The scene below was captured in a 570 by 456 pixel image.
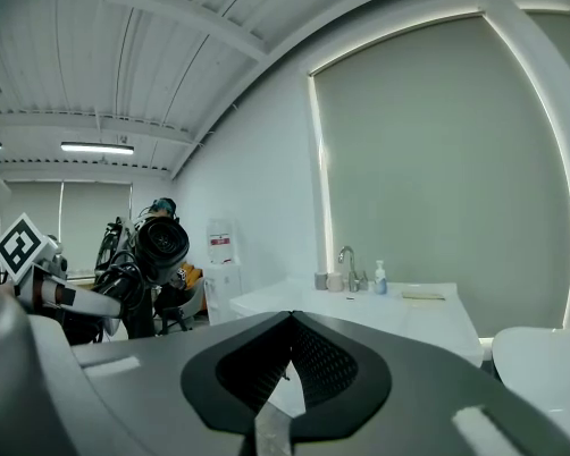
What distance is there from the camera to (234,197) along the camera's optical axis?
174.7 centimetres

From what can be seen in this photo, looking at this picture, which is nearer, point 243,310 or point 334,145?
point 243,310

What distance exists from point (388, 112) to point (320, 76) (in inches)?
28.66

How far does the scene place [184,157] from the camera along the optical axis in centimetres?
292.0

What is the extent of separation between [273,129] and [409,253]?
1355 millimetres

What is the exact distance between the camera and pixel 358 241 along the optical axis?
994mm

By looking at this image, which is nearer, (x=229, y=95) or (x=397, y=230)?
(x=397, y=230)

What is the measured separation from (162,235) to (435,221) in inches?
41.33

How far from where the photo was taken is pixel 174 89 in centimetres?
151.5

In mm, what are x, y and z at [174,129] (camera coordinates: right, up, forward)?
(-1755, 1542, 2257)

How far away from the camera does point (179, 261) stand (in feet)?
0.681

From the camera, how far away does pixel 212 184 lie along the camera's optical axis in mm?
2148

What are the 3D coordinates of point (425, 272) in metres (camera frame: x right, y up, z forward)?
(0.734, -0.236, 0.725)

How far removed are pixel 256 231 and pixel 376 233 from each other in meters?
0.970

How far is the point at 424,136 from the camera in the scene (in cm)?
71.0

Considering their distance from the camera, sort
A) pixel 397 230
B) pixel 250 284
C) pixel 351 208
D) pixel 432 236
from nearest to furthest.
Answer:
pixel 432 236
pixel 397 230
pixel 351 208
pixel 250 284

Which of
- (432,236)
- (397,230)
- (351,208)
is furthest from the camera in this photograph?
(351,208)

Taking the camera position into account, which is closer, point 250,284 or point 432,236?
point 432,236

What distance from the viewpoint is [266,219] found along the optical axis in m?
1.391

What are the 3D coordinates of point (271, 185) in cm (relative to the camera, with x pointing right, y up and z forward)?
(-10.5, 33.9, 134.5)

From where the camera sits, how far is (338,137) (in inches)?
42.21

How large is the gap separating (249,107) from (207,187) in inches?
47.70

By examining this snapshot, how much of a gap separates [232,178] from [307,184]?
3.346ft
